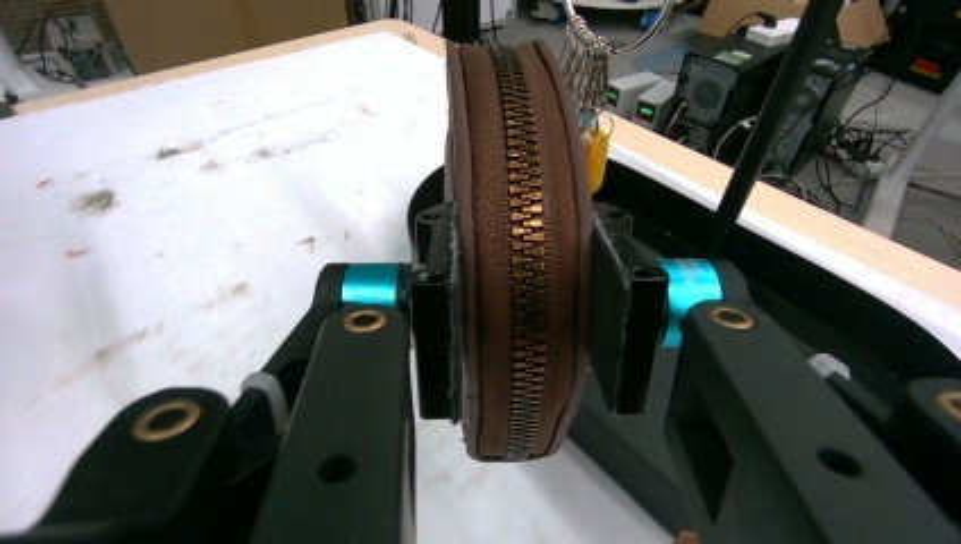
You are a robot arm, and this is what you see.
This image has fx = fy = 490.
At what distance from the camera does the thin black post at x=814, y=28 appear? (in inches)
Approximately 8 inches
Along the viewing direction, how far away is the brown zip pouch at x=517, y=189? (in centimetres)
Approximately 9 centimetres
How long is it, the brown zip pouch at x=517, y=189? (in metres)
Approximately 0.09 metres
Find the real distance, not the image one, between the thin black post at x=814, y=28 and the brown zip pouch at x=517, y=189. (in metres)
Approximately 0.18 metres
